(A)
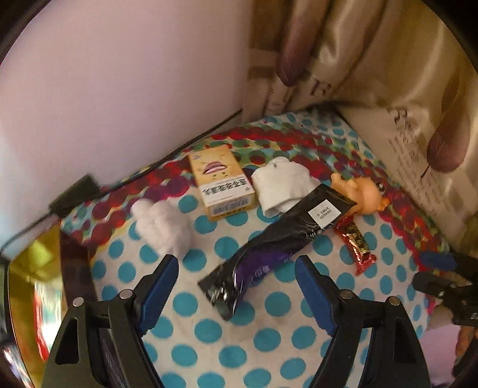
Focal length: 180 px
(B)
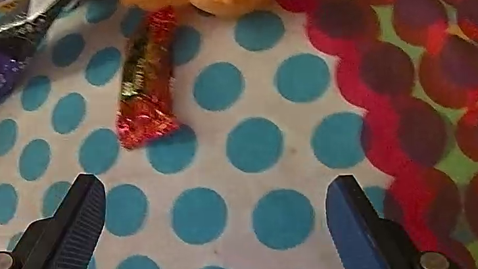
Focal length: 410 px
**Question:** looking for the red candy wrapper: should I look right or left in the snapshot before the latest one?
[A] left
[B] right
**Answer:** [B] right

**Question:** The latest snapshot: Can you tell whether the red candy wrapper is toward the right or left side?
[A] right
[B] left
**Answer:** [B] left

